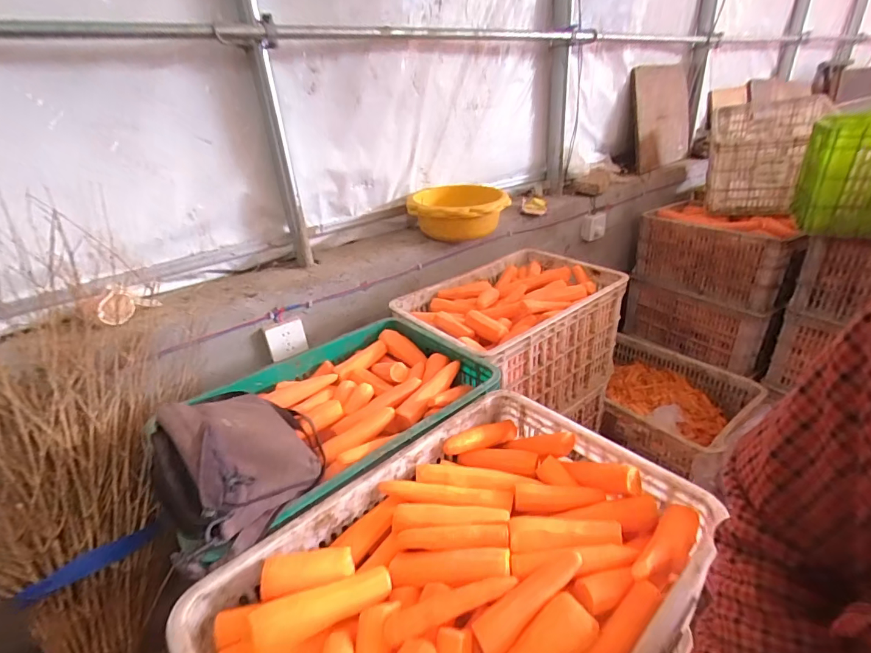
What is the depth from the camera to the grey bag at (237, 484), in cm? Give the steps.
Edges: (199, 402), (199, 577)
Physical size across the line of sight ≈ 24.6 cm
Size in the image = 577 − 402 = 175 px
Focal length ≈ 420 px
Depth = focal length × physical size ÷ size in the image = 420 × 24.6 ÷ 175 = 59.0 cm
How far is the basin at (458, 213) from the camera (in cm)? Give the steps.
Edges: (406, 209), (511, 203)
Physical size across the line of sight ≈ 31.1 cm
Size in the image = √((511 − 406)² + (209 − 203)²) = 105 px
Depth = focal length × physical size ÷ size in the image = 420 × 31.1 ÷ 105 = 124.4 cm
